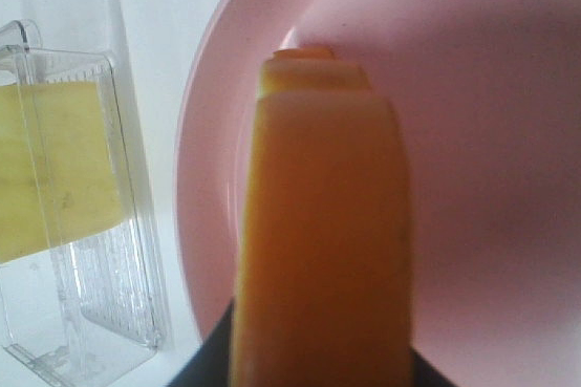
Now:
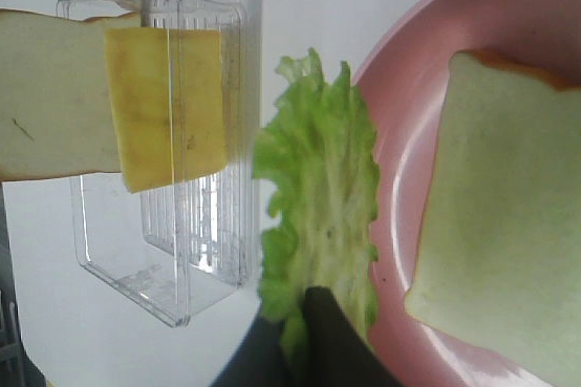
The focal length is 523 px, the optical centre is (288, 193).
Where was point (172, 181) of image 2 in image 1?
[48, 245]
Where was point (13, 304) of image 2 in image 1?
out of view
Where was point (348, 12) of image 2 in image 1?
[196, 41]
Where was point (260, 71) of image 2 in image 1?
[138, 117]
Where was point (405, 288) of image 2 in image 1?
hidden
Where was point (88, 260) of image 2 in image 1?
[12, 341]
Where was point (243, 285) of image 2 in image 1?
[161, 348]
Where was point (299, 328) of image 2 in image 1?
on the gripper
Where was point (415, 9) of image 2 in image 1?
[216, 23]
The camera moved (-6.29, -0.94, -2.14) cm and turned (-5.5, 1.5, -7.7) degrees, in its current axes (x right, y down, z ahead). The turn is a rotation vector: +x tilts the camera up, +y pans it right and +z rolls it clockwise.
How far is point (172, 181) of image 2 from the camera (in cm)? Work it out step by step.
Same point in image 1: (48, 245)
Lens distortion: small
With the camera's turn undone = (48, 245) rotated by (5.5, -1.5, 7.7) degrees = (30, 161)
Shift in x = 30 − 172 = -142 px
Pixels from centre = 30 − 288 = -258 px
Depth = (focal length × move right − pixels from centre × move ahead) / shift = (523 × (-6.29) − (-258) × (-2.14)) / (-142) = (-3289.67 − 552.12) / (-142) = -3841.79 / (-142) = 27.1 cm
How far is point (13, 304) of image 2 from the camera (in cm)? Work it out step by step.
Same point in image 1: out of view, so can't triangulate
Depth ≈ 310.1 cm
